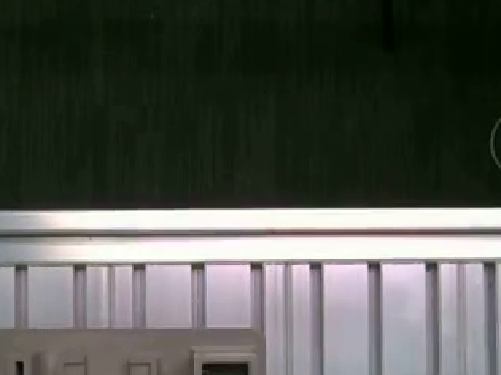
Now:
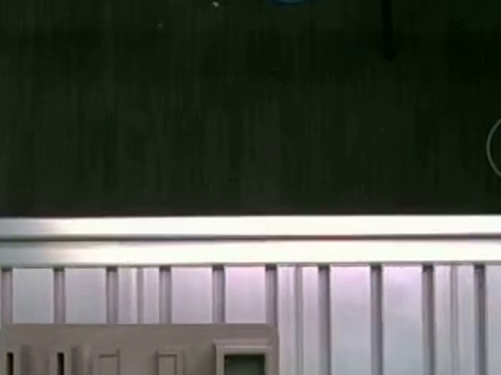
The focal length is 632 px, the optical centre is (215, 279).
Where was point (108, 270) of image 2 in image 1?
[76, 269]
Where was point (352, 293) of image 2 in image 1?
[347, 294]
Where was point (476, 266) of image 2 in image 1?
[485, 264]
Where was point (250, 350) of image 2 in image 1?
[232, 358]
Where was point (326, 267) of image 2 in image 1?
[319, 265]
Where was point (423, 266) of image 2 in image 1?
[427, 264]
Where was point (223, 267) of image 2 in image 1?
[204, 265]
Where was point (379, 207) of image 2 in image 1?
[379, 205]
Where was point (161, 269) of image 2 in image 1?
[135, 267]
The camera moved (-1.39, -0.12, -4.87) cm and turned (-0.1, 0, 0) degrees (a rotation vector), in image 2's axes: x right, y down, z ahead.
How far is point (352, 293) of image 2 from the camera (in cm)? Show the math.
Match in image 1: (347, 294)
Lens distortion: small
Corrected for the turn = (347, 294) rotated by (0.1, 0, 0) degrees = (347, 293)
Parallax in x = 347 - 352 = -5 px, too small to triangulate
Estimated depth ≈ 47.7 cm
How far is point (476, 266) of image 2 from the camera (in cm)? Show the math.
Match in image 1: (485, 264)
Lens distortion: small
Corrected for the turn = (485, 264) rotated by (0.1, 0, 0) degrees = (485, 263)
Parallax in x = 485 - 476 = 9 px, too small to triangulate
Estimated depth ≈ 48.1 cm
